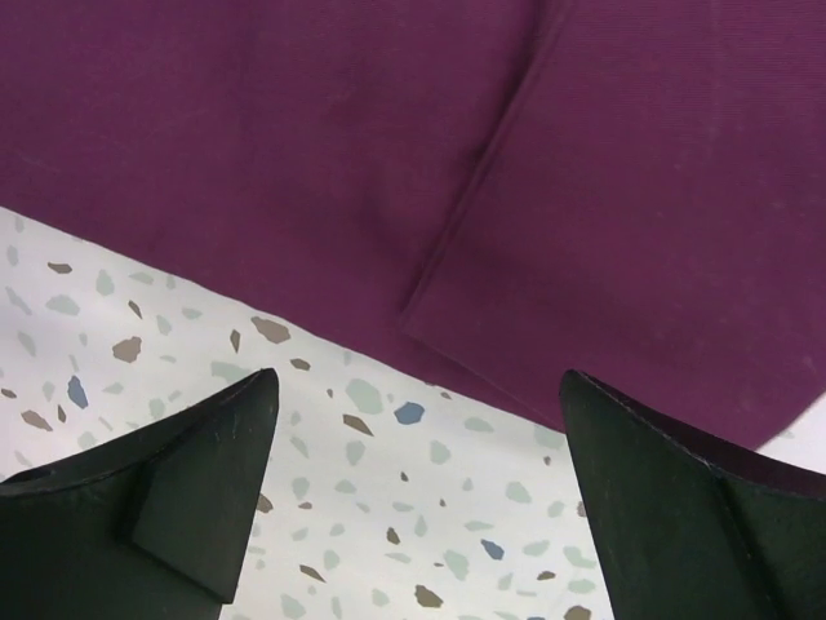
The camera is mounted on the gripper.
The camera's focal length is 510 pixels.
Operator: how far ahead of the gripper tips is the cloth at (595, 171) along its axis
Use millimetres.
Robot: 65mm.
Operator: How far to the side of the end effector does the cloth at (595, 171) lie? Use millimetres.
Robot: Right: 59mm.
